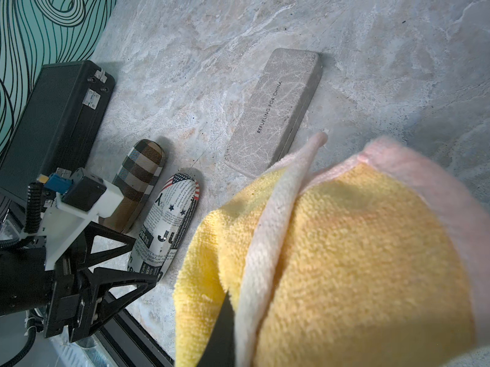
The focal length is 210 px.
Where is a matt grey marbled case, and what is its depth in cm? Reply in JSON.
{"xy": [261, 139], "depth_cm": 25.4}
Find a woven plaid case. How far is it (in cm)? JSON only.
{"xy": [135, 180], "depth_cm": 32.7}
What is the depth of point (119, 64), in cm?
50.3
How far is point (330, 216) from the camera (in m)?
0.077
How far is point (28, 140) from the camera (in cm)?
44.6
